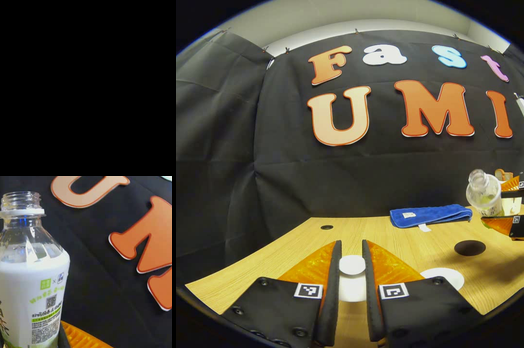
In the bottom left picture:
Looking through the camera, the surface at <75, 259> is about 0.54 metres away.
The range offset of the surface at <80, 198> beyond the surface at <3, 308> is 0.49 metres.
Of the surface at <120, 218> and the surface at <29, 230>, the one in front from the camera's view is the surface at <29, 230>.
Of the surface at <31, 259> and the surface at <122, 315>, the shallower in depth is the surface at <31, 259>.
The distance separating the surface at <122, 315> and the surface at <75, 259> is roughly 0.27 metres.
